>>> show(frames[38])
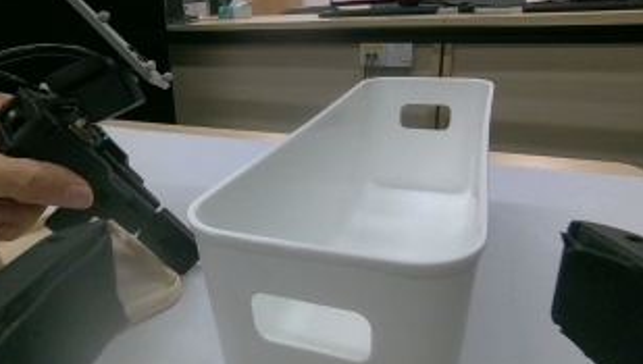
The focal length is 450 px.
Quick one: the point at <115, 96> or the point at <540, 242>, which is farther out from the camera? point at <540, 242>
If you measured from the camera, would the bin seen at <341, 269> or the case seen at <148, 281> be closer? bin
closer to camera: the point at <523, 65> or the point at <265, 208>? point at <265, 208>
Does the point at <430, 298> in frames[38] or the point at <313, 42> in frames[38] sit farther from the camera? point at <313, 42> in frames[38]
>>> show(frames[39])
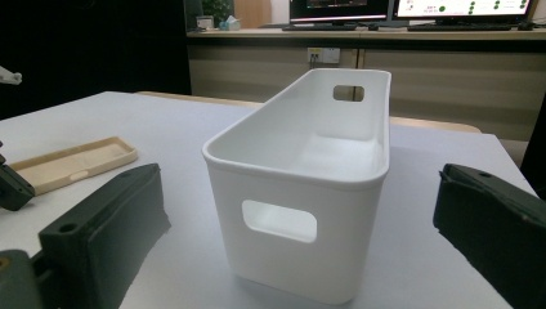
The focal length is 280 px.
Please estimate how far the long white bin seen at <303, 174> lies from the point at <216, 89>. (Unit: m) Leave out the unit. 1.779
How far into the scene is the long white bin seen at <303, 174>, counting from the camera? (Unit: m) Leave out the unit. 0.128
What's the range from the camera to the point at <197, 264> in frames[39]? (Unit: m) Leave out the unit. 0.208
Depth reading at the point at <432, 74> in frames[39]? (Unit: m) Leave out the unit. 1.342
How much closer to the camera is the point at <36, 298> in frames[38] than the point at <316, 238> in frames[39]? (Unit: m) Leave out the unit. 0.085
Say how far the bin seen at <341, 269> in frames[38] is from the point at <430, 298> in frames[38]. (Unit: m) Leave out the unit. 0.026
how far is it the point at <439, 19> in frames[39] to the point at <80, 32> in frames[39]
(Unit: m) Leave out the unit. 1.865
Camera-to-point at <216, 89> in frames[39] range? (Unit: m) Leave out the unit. 1.813
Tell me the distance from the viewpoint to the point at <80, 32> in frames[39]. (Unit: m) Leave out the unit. 1.404
